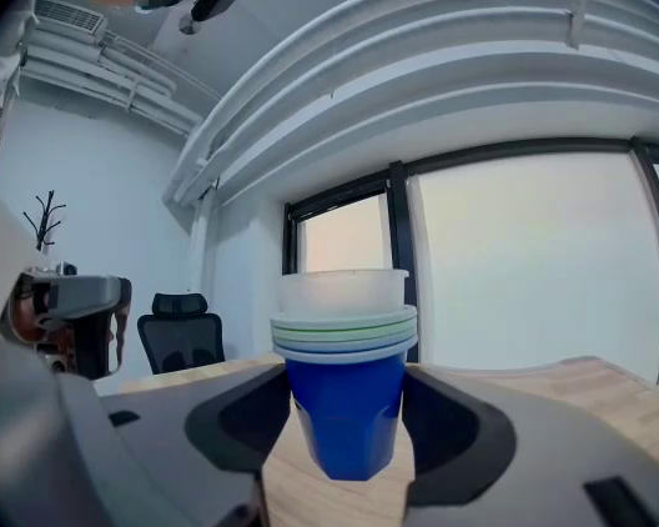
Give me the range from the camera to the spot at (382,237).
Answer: About 110.2 centimeters.
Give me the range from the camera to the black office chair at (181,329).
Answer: About 94.9 centimeters.
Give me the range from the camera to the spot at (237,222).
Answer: About 151.8 centimeters.
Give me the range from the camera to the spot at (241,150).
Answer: About 111.4 centimeters.
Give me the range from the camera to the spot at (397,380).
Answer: About 7.0 centimeters.
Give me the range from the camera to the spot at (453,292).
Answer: About 83.4 centimeters.
